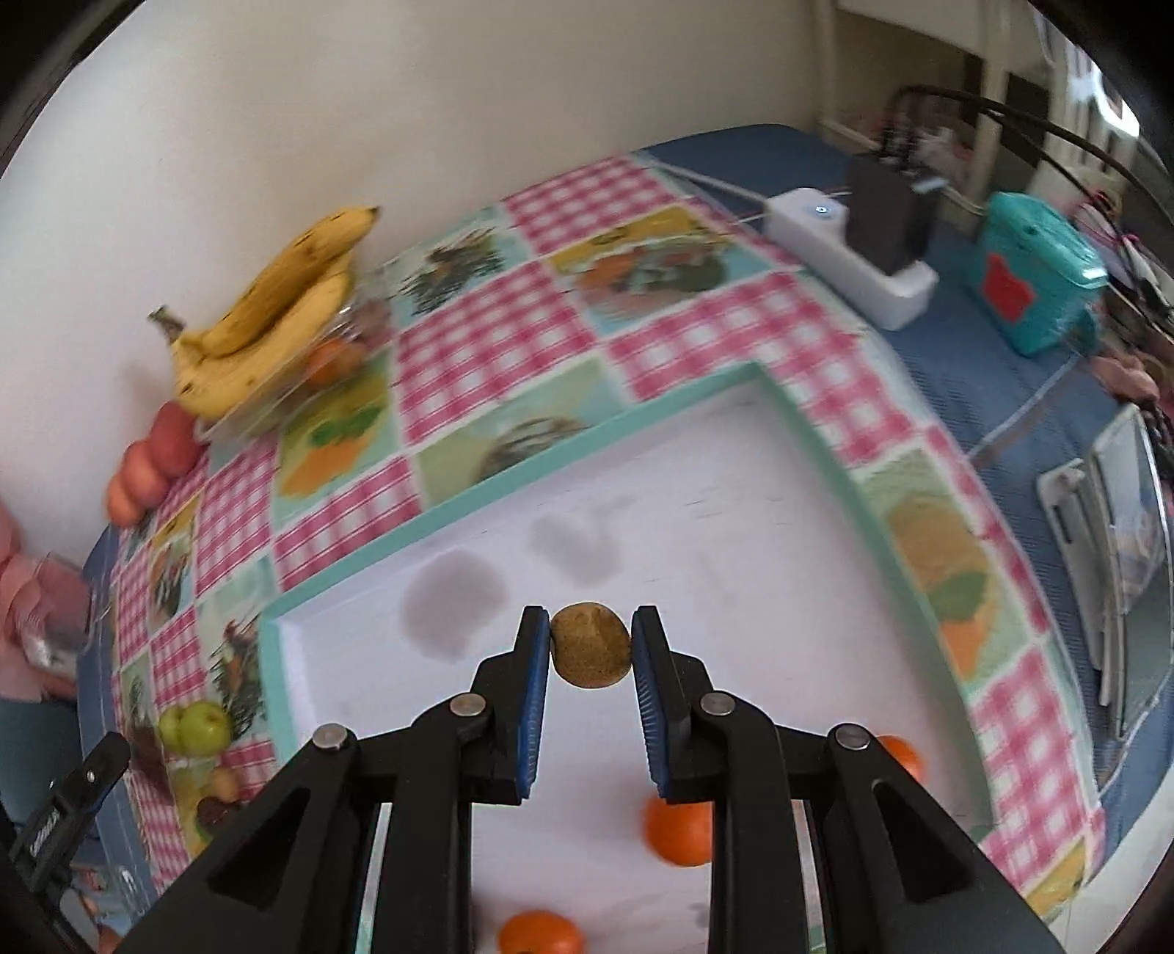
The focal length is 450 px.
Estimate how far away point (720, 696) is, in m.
0.08
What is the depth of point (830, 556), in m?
0.16
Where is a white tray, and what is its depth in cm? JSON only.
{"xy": [734, 514], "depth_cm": 18.2}
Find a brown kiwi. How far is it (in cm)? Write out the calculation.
Position in the image: (591, 646)
Edge pixels: (589, 601), (593, 688)
Apparent size = √((593 − 589)² + (688 − 601)²) = 87 px
Actual size ≈ 2.4 cm
Distance = focal length × actual size ÷ apparent size = 450 × 2.4 ÷ 87 = 12.4 cm
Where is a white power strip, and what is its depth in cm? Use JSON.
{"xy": [844, 264], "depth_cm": 19.7}
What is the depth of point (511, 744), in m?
0.07
